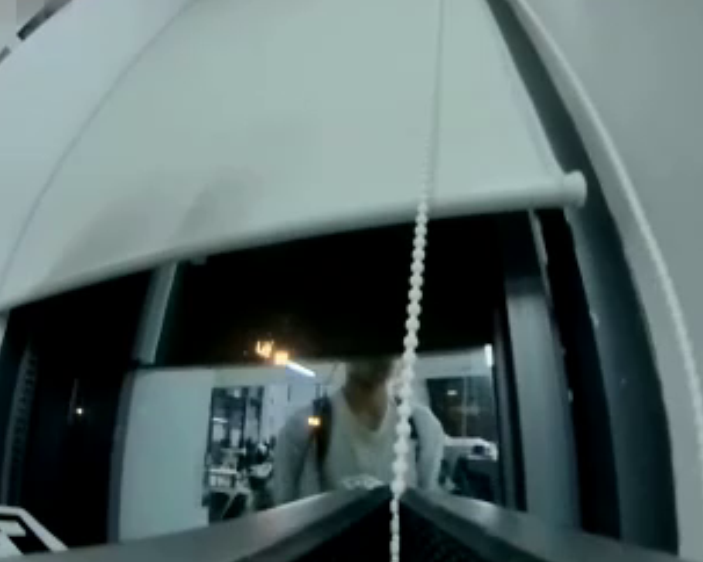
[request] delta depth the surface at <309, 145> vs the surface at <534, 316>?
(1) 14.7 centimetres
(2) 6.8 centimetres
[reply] 2
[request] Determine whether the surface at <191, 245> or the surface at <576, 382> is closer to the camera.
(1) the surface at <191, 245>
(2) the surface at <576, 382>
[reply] 2
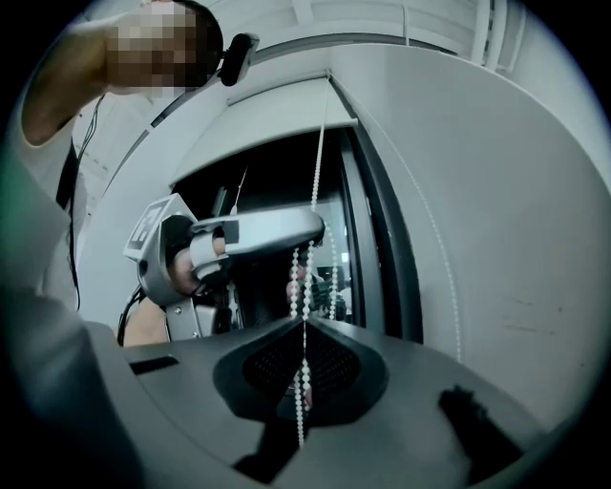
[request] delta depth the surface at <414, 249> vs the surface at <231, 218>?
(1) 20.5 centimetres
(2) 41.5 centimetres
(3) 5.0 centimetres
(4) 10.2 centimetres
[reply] 4
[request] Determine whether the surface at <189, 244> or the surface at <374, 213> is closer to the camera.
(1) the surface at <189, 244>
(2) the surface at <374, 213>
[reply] 1
